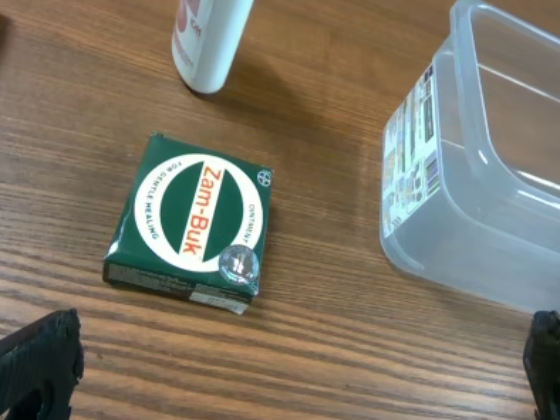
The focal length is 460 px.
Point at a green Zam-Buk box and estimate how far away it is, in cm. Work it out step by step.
Pixel: (186, 249)
Opposite edges: (174, 297), (220, 153)
Size in the image = √((220 - 174)² + (297 - 153)²) = 151 px
Real size ≈ 6.7 cm
Distance from the camera = focal length × real size / size in the image = 460 × 6.7 / 151 = 20.4 cm
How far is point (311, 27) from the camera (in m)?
0.349
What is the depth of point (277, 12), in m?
0.343
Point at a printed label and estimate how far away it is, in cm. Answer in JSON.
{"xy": [411, 178], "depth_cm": 23.6}
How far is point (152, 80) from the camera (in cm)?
26.3
